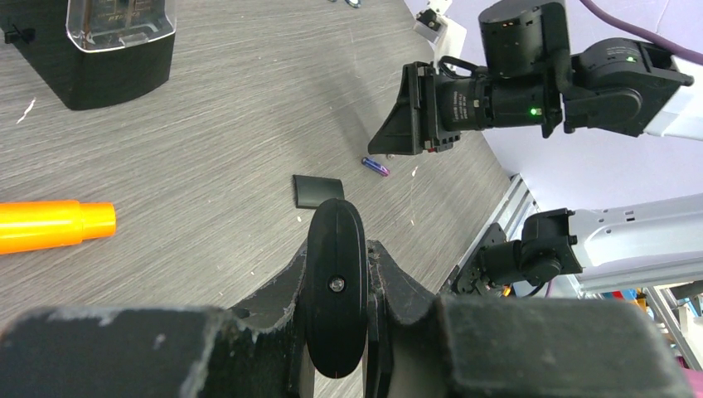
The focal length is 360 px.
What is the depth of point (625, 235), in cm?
42.9
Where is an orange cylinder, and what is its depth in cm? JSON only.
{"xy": [40, 224], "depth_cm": 22.7}
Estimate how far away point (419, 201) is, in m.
0.537
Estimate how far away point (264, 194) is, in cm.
37.3
